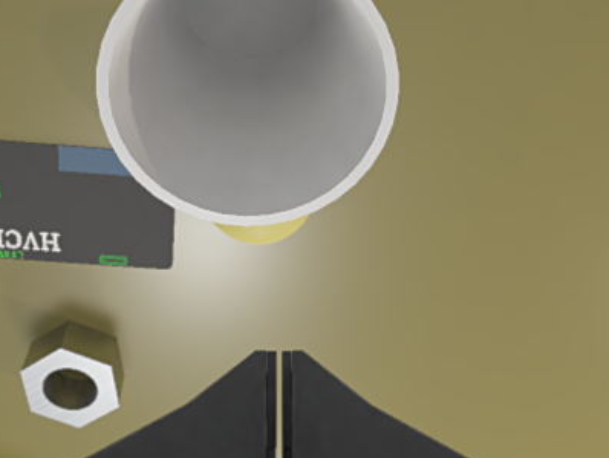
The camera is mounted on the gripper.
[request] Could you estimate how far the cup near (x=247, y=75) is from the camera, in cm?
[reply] About 29.6 cm.
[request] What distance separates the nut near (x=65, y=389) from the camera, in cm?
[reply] About 37.5 cm.
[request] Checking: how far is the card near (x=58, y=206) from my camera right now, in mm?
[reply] About 336 mm.
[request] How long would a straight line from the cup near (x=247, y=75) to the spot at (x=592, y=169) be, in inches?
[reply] About 5.7 in.
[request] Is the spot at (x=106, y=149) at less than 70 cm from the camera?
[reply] Yes.
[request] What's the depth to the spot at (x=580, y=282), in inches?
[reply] About 14.5 in.
